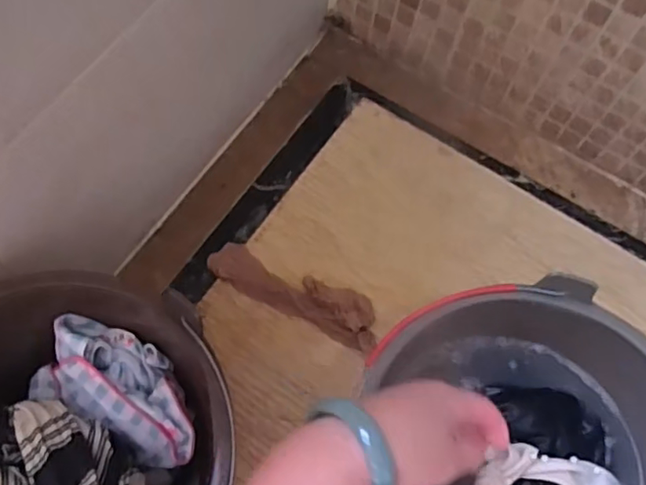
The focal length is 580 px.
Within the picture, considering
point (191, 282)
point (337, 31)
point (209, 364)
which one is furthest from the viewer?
point (337, 31)

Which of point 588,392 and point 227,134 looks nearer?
point 588,392

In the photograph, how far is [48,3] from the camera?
0.364 metres

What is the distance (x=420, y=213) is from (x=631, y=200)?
0.836ft

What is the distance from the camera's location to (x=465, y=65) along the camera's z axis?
69.8cm

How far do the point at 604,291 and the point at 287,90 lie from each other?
43.1 centimetres

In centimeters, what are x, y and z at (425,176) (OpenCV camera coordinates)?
(11.6, -7.2, 67.6)

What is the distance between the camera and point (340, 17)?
74.1 cm

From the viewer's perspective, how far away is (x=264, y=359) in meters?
0.586

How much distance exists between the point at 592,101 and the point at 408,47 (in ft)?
0.707

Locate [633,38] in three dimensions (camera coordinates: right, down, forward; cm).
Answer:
(28.8, -18.8, 57.6)

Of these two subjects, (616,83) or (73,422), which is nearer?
(73,422)

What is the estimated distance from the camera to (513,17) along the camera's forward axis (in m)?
0.628

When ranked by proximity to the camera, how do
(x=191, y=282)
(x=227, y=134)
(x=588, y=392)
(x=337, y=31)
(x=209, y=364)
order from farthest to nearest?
1. (x=337, y=31)
2. (x=227, y=134)
3. (x=191, y=282)
4. (x=588, y=392)
5. (x=209, y=364)

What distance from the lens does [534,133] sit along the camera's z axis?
0.717 metres

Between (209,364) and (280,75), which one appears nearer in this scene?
(209,364)

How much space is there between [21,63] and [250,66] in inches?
12.66

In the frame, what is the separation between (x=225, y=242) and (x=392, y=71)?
11.82 inches

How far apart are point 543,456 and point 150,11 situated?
470 mm

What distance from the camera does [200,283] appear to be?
0.621 metres

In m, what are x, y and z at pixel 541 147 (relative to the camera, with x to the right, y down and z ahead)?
(0.258, -0.110, 0.715)

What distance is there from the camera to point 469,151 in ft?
2.414

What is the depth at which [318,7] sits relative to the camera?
714 mm
